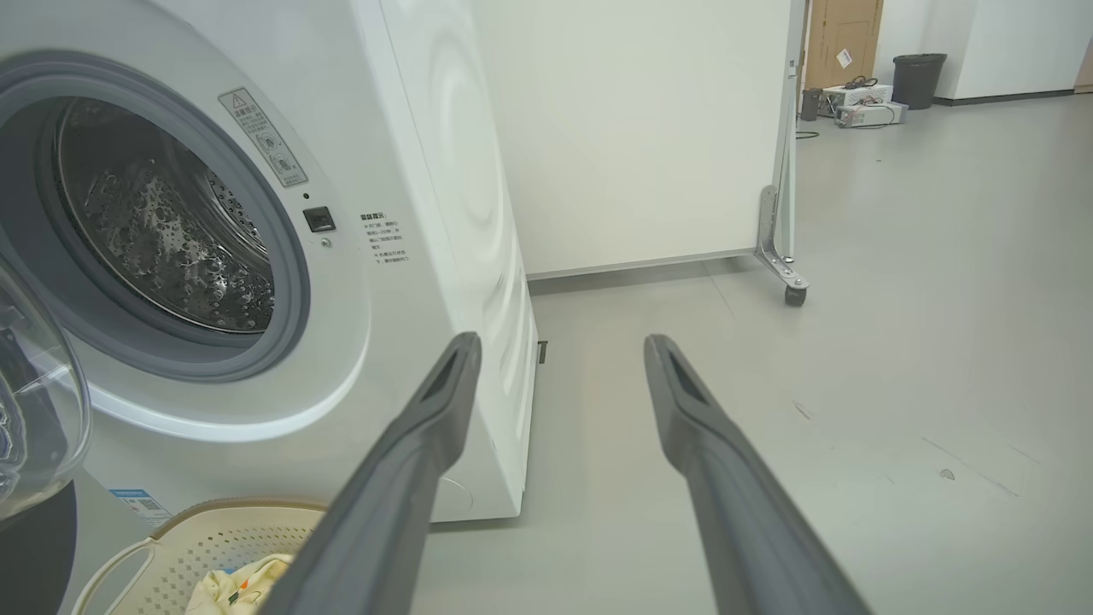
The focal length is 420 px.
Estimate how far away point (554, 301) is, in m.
1.146
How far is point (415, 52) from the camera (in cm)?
35.7
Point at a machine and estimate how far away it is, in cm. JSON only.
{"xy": [191, 101], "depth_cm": 31.4}
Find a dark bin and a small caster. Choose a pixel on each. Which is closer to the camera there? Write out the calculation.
Dark bin: pixel (916, 67), depth ≈ 229.3 cm
Small caster: pixel (795, 293), depth ≈ 93.6 cm
Compare the depths: 93.6 < 229.3
Closer to the camera: small caster
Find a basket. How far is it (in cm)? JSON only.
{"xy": [225, 532], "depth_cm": 53.6}
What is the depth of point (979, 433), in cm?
60.7
